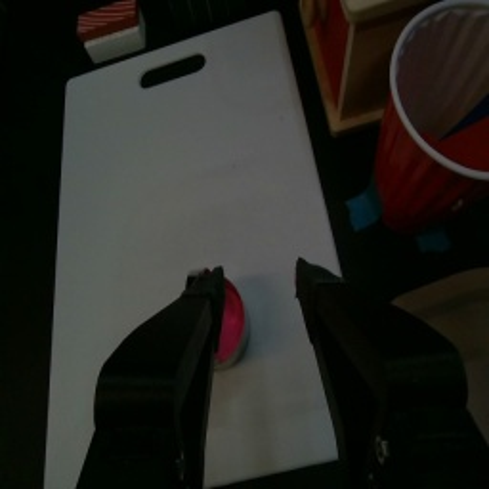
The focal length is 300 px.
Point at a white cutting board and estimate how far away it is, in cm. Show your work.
Pixel: (212, 165)
Edge pixels: (58, 249), (335, 254)
Size in the image = sqrt((335 - 58)^2 + (254 - 249)^2) = 277 px
Real size: about 27.2 cm
Distance from the camera = focal length * real size / size in the image = 300 * 27.2 / 277 = 29.5 cm
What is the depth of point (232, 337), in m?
0.23
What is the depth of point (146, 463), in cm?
6.5
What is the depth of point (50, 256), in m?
0.30
